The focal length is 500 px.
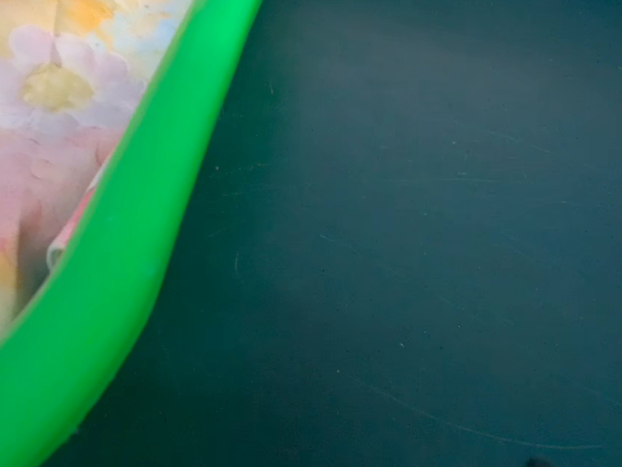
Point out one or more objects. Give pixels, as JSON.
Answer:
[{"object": "basket", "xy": [180, 140]}]

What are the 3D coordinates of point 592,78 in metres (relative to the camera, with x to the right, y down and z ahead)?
(0.146, -0.077, 0.265)

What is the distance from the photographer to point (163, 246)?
0.291 ft

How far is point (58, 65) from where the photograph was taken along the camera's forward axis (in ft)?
0.481

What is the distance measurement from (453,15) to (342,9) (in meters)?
0.063

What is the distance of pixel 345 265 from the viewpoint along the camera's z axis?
189 millimetres

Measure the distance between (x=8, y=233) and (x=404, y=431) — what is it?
126 mm

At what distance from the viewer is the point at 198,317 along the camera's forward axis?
169 mm

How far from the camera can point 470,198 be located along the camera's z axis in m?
0.213

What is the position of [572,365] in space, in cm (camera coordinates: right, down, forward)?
(8.9, 4.1, 18.6)

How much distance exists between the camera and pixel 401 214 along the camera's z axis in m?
0.204

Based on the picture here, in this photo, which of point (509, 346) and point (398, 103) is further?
point (398, 103)

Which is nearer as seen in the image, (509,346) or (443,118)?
(509,346)

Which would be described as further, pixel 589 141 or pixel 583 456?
pixel 589 141

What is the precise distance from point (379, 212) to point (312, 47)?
0.091 metres

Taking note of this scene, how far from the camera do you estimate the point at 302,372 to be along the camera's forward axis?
0.168 m

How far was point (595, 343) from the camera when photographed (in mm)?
192
